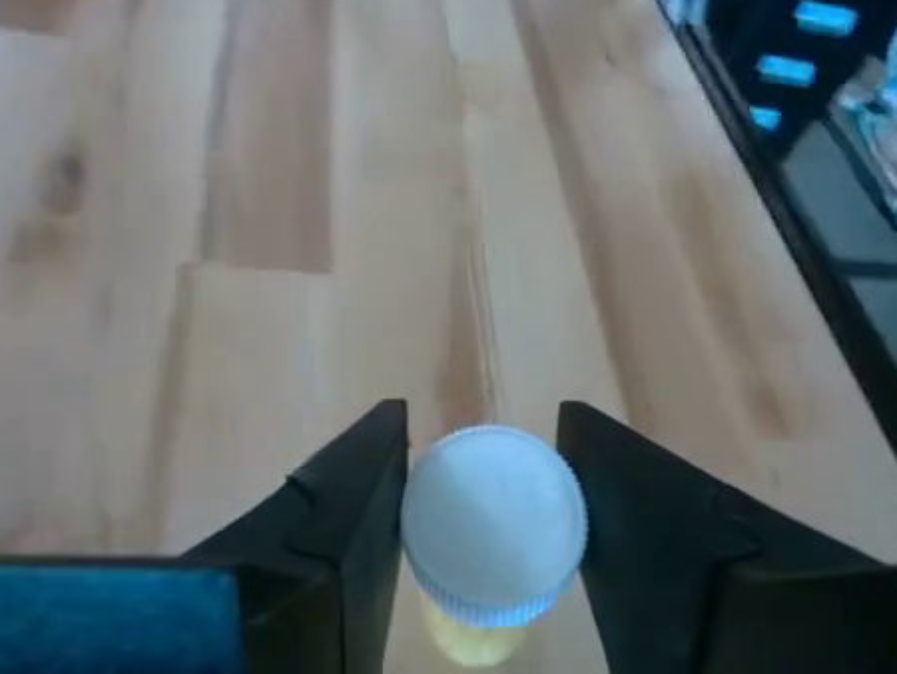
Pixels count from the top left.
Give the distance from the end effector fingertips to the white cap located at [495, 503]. 2.3 centimetres
